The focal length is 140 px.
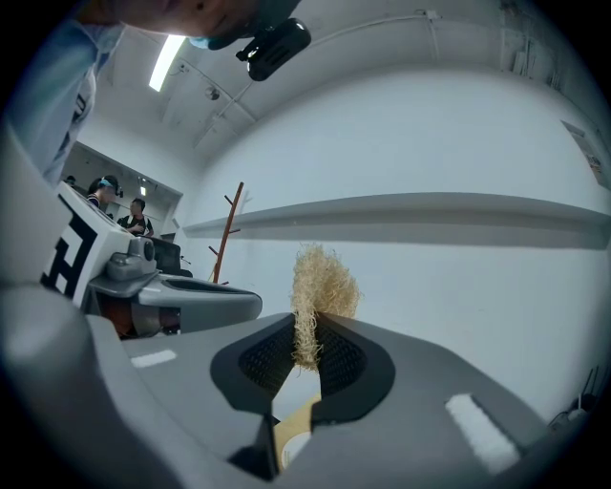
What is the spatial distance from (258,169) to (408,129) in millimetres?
1034

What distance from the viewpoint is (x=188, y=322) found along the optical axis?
72mm

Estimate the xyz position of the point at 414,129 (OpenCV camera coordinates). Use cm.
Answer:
(50.3, -53.2, 47.7)

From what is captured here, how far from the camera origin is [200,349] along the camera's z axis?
4.5 cm

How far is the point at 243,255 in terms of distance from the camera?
1.086 metres

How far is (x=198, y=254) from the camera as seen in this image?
1.614 metres

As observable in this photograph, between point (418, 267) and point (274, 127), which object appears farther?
point (274, 127)

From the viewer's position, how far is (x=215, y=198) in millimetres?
1411

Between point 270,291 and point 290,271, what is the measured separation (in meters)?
0.196

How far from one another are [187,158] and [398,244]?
3.462 metres

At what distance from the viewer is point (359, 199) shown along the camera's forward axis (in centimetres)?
56.9

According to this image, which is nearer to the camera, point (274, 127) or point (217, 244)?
point (274, 127)

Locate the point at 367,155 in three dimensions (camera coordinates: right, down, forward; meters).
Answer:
(0.274, -0.404, 0.579)

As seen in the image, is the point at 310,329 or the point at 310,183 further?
the point at 310,183

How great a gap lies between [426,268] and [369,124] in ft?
2.517

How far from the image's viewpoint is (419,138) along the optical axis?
45.9 centimetres

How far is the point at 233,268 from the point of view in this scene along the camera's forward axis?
1.121 m
